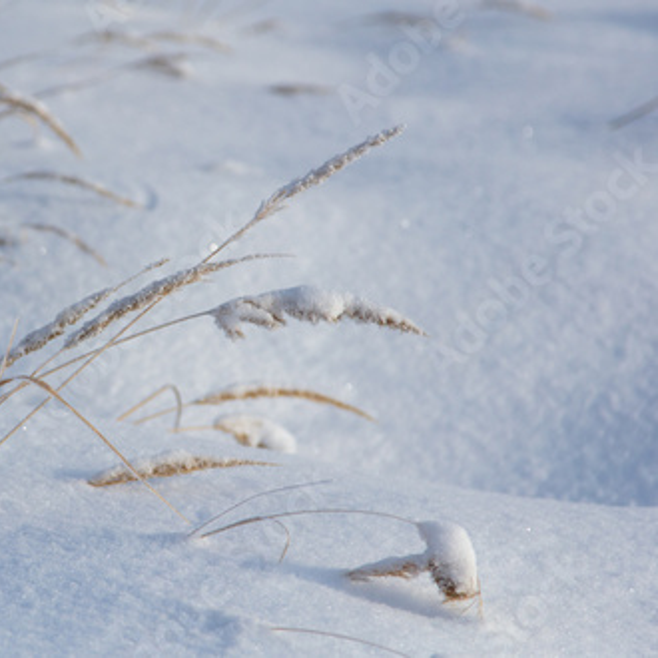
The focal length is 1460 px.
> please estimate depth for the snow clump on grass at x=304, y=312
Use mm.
699 millimeters.
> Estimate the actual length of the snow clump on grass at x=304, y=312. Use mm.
103 millimeters.
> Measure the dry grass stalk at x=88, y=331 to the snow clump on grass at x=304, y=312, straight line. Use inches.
4.4 inches.
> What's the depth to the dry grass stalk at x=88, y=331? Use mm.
735 millimeters.
